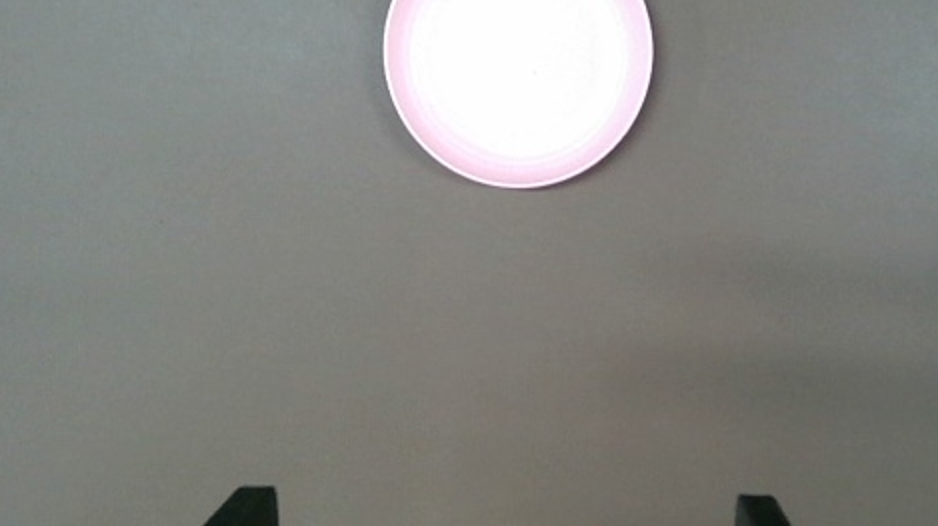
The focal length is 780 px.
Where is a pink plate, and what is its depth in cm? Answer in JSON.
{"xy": [517, 27], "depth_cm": 58.1}
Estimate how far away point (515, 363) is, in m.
0.63
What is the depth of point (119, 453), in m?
0.64
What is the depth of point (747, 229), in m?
0.61
